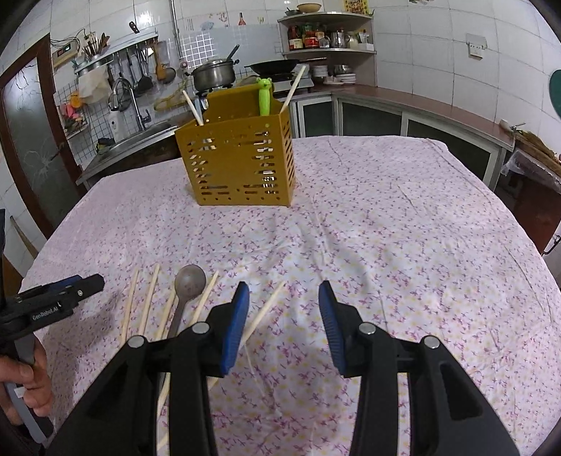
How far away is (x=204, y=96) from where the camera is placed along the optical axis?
42.24 inches

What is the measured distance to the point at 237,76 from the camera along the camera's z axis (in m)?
1.357

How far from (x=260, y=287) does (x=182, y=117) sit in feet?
4.189

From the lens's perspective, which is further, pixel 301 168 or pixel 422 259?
pixel 301 168

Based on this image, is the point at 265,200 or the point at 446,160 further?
the point at 446,160

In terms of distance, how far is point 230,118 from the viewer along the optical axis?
315mm

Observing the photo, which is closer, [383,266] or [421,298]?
[421,298]

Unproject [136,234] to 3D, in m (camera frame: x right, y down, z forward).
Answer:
(-0.233, 0.010, 0.305)

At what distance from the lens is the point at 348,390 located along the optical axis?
131 mm

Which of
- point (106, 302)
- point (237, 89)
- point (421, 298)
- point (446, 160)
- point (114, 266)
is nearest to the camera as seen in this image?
point (421, 298)

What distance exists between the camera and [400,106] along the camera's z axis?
2.840 feet

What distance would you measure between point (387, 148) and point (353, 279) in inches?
14.00

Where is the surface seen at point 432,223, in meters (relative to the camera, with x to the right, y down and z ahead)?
(0.205, -0.006, 0.249)

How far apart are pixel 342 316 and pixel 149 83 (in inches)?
59.38

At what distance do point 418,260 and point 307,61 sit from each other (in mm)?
1671

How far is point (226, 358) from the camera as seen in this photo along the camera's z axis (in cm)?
6.7

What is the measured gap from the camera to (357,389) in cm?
13.0

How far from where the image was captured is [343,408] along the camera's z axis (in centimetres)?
12.0

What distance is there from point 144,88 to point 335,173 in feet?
4.356

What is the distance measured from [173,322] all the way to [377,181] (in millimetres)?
351

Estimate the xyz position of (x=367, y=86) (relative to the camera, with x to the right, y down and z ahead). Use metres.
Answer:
(0.687, -1.124, 1.399)

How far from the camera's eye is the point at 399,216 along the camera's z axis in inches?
10.50

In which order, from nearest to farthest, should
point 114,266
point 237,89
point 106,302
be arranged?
1. point 106,302
2. point 114,266
3. point 237,89
